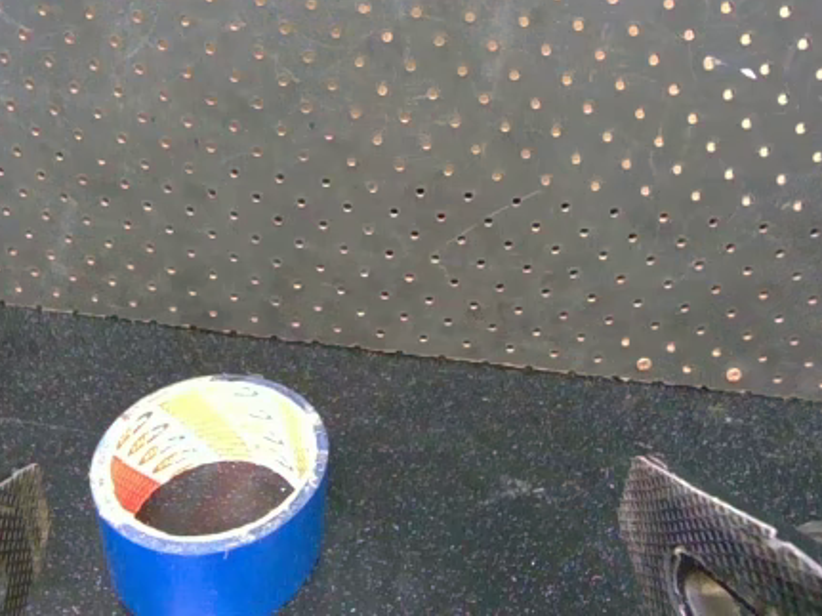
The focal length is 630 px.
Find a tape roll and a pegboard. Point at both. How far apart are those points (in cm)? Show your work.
Tape roll: at (210, 454), depth ~ 29.9 cm
Pegboard: at (557, 155), depth ~ 31.7 cm
Difference in the image plane ~ 22.7 cm
Depth difference = 31.7 - 29.9 = 1.8 cm
Distance = sqrt(difference in the image plane**2 + depth difference**2) = sqrt(22.7**2 + 1.8**2) = 22.8 cm
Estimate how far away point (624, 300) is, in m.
0.346
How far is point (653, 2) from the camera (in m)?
0.280
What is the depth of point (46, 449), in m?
0.304
